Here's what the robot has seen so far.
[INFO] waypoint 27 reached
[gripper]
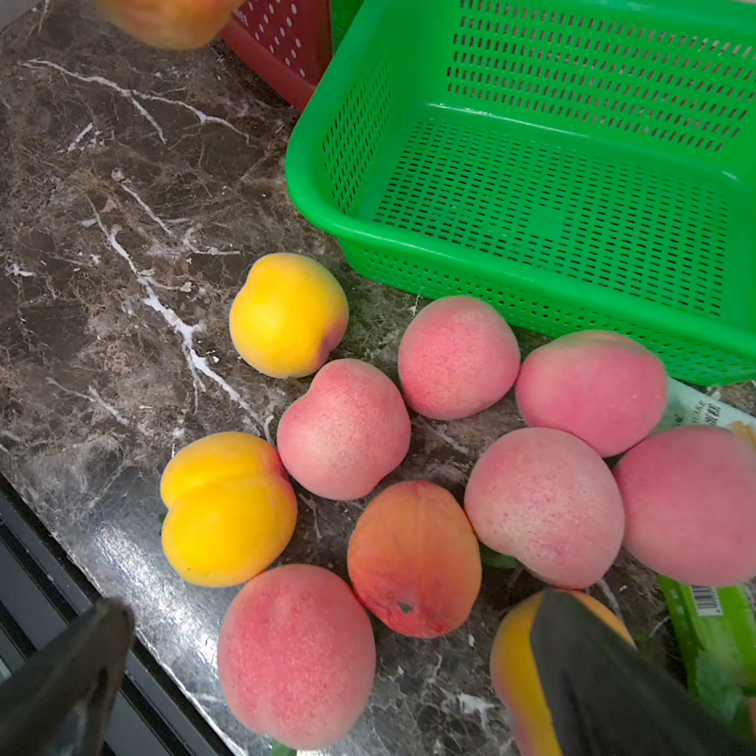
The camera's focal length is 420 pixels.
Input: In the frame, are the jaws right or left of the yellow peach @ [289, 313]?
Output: right
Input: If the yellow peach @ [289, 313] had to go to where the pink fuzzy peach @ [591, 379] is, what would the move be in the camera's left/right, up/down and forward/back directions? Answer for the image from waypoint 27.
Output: right 17.2 cm, down 3.9 cm and back 3.4 cm
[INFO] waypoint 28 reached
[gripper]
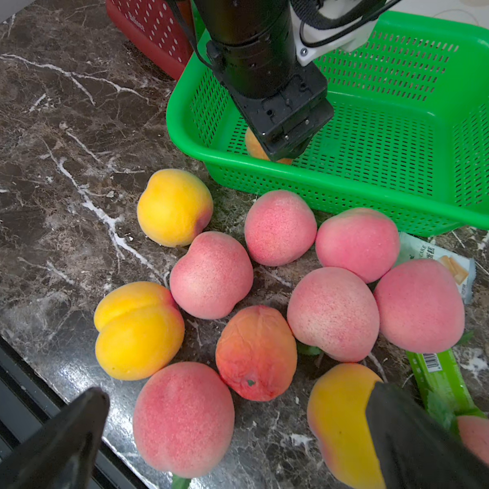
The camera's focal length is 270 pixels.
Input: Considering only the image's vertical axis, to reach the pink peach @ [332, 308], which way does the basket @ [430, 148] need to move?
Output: down
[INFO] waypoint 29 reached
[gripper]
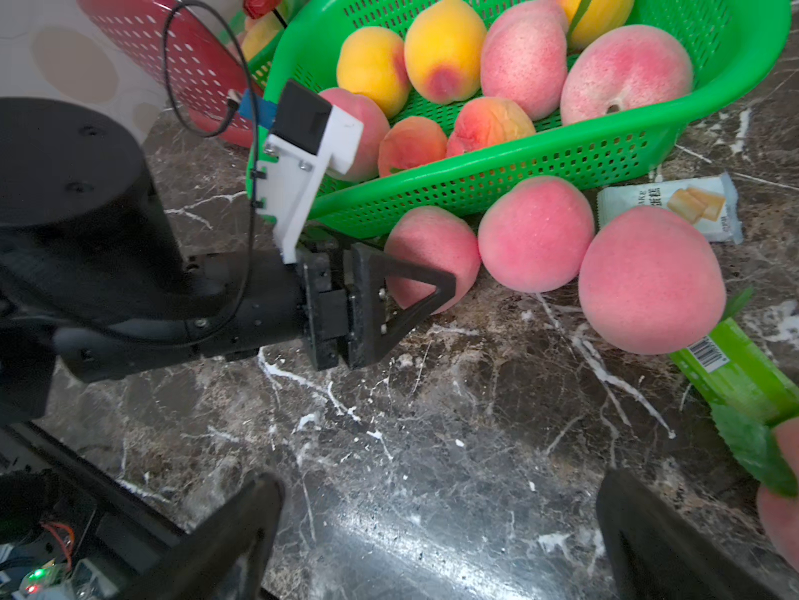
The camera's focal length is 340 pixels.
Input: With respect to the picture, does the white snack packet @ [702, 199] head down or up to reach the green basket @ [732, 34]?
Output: up
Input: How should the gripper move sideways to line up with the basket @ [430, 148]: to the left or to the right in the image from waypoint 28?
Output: right
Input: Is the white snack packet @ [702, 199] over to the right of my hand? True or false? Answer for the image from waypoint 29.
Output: true
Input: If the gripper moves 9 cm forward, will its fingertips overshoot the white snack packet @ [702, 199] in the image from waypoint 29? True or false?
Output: false
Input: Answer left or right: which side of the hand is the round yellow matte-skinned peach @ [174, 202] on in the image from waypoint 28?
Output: left
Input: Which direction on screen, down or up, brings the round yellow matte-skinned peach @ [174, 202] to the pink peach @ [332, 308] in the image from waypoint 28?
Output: down
